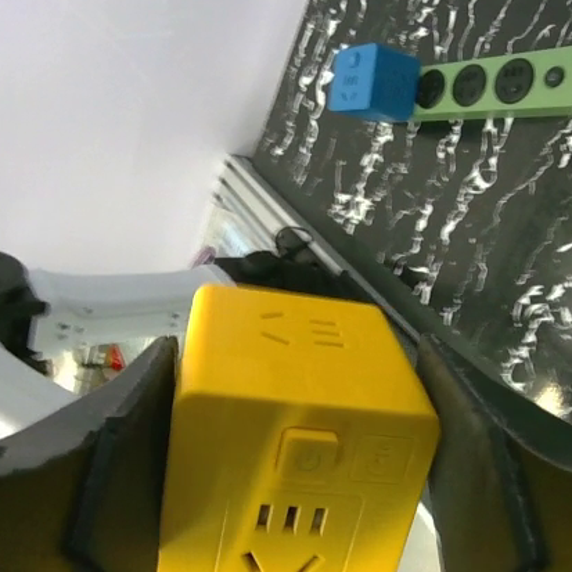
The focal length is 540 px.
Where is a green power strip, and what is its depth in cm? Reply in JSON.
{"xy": [544, 83], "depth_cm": 42.0}
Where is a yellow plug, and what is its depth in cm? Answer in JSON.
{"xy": [305, 423], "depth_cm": 11.0}
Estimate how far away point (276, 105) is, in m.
0.778
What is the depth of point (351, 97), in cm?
51.0
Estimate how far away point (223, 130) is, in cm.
84.9
